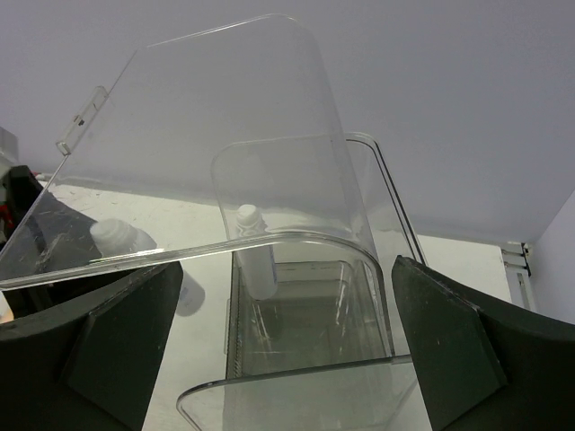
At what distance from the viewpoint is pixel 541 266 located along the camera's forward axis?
616 millimetres

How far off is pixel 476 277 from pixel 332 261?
0.276 metres

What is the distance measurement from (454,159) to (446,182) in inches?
1.97

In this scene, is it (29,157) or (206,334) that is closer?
(206,334)

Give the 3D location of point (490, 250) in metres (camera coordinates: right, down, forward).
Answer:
(0.380, 0.066, 0.647)

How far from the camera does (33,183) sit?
287 millimetres

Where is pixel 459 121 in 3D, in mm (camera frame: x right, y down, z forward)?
(262, -138, 525)

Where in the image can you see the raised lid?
(207,118)

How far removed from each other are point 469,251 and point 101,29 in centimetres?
73.7

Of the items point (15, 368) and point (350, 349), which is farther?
point (350, 349)

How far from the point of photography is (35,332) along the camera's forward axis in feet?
0.226

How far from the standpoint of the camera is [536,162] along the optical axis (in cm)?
54.1

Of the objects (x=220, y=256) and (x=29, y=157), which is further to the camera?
(x=29, y=157)

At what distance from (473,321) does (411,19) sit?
1.538 ft

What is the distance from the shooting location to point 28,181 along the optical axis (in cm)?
28.4

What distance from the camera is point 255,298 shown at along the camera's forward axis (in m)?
0.502

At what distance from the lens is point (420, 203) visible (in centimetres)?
65.1

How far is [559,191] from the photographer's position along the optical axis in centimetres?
56.7
